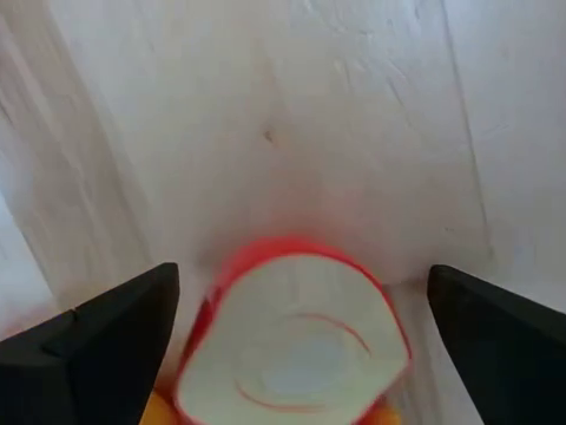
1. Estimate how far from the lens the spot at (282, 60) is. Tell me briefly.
Depth: 0.098m.
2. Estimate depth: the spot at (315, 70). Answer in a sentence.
It's roughly 0.099m from the lens.
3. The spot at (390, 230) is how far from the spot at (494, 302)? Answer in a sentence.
I'd say 0.034m.
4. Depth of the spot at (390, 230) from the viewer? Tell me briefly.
Roughly 0.109m.
